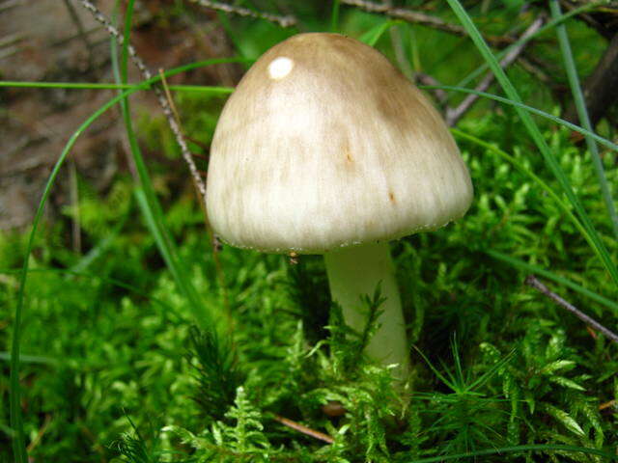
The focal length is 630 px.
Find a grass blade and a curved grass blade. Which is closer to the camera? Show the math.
Grass blade: at (379, 32), depth ≈ 16.1 cm
Curved grass blade: at (553, 278), depth ≈ 14.1 cm
Comparison: 14.1 < 16.1
Closer to the camera: curved grass blade
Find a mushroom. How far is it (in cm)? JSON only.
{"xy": [334, 172], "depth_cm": 12.1}
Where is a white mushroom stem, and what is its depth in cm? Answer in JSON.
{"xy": [362, 283], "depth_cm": 15.1}
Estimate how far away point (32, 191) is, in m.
0.231
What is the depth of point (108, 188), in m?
0.240
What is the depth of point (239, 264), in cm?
21.4
